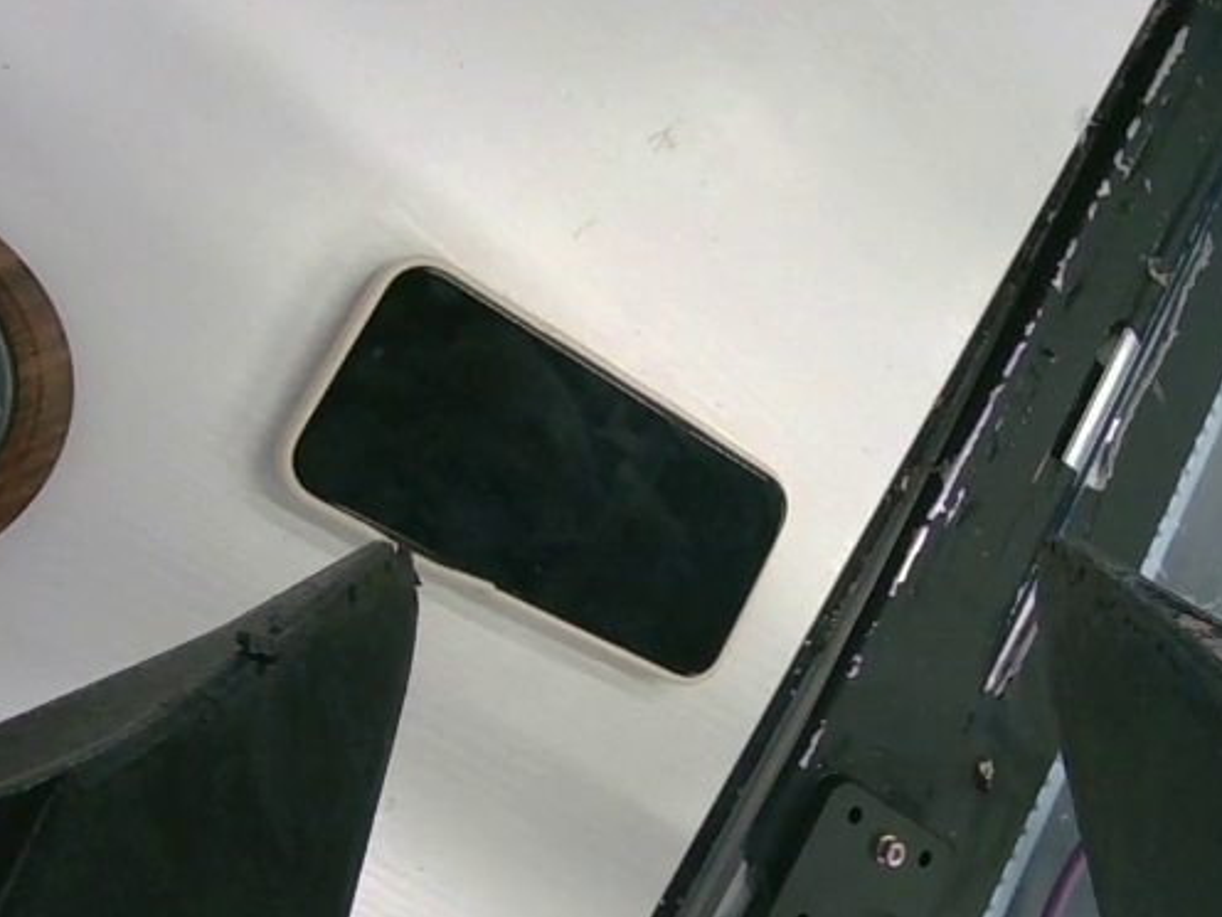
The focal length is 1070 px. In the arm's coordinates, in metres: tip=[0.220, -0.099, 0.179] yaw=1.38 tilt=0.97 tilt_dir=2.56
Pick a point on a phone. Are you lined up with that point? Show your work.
Phone: at (476, 442)
Spot straight below the gripper: (436, 491)
Offset right in the picture: about 0.011 m
Offset up in the picture: about 0.013 m
Picture right, in the arm's axes = (cos(yaw), sin(yaw)) = (cos(1.38), sin(1.38)) = (0.190, 0.982)
Picture up, in the arm's axes = (-sin(yaw), cos(yaw)) = (-0.982, 0.190)
Move = offset right * picture right + offset up * picture up = 0.011 * (0.190, 0.982) + 0.013 * (-0.982, 0.190) = (-0.011, 0.013) m
Target = tip + move = (0.220, -0.099) + (-0.011, 0.013) = (0.209, -0.086) m
Length of the move = sqrt((-0.011)^2 + 0.013^2) = 0.017 m
Lined up (within 0.02 m)? 0.017 < 0.02, so yes
